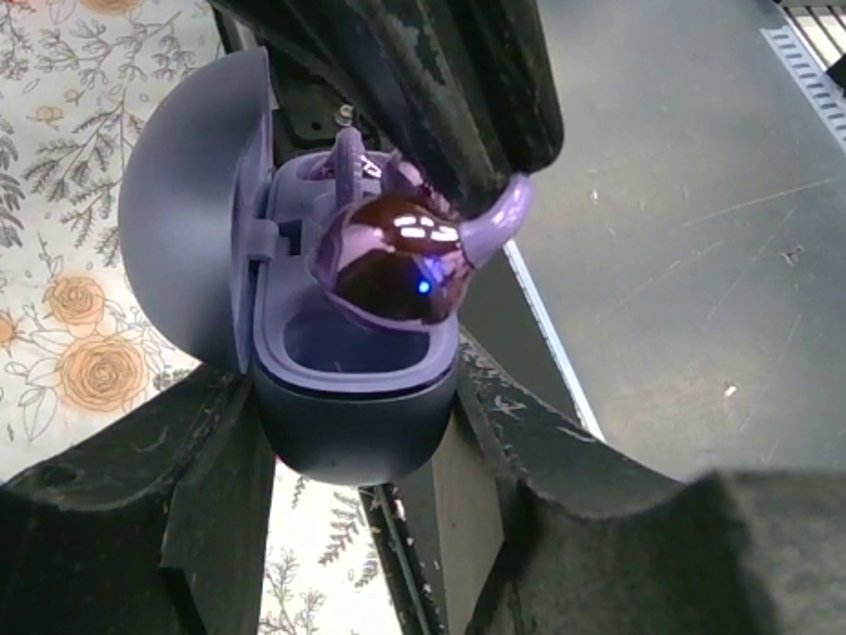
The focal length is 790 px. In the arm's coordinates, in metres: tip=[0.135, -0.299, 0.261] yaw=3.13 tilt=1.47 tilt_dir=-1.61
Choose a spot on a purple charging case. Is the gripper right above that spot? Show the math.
Purple charging case: at (223, 218)
Where the gripper would land: (353, 335)
Gap right in the picture ~ -0.029 m
Gap up in the picture ~ -0.012 m, ignoring height (the point only appears above the landing spot because of the viewpoint)
Picture right, in the arm's axes = (cos(yaw), sin(yaw)) = (cos(3.13), sin(3.13)) = (-1.000, 0.012)
Picture up, in the arm's axes = (-sin(yaw), cos(yaw)) = (-0.012, -1.000)
Move = gap right * picture right + gap up * picture up = -0.029 * (-1.000, 0.012) + (-0.012) * (-0.012, -1.000) = (0.029, 0.012) m
Target = tip + move = (0.135, -0.299) + (0.029, 0.012) = (0.164, -0.287) m
Length of the move = sqrt(0.029**2 + 0.012**2) = 0.031 m
Lined up (within 0.02 m)? 0.031 >= 0.02, so no
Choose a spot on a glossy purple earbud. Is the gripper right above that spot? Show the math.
Glossy purple earbud: at (402, 254)
Where the gripper would land: (353, 335)
Gap right in the picture ~ -0.009 m, ignoring height (the point only appears right of the landing spot because of the viewpoint)
Gap up in the picture ~ -0.019 m, ignoring height (the point only appears above the landing spot because of the viewpoint)
Picture right, in the arm's axes = (cos(yaw), sin(yaw)) = (cos(3.13), sin(3.13)) = (-1.000, 0.012)
Picture up, in the arm's axes = (-sin(yaw), cos(yaw)) = (-0.012, -1.000)
Move = gap right * picture right + gap up * picture up = -0.009 * (-1.000, 0.012) + (-0.019) * (-0.012, -1.000) = (0.009, 0.019) m
Target = tip + move = (0.135, -0.299) + (0.009, 0.019) = (0.144, -0.280) m
Length of the move = sqrt(0.009**2 + 0.019**2) = 0.021 m
Lined up (within 0.02 m)? 0.021 >= 0.02, so no
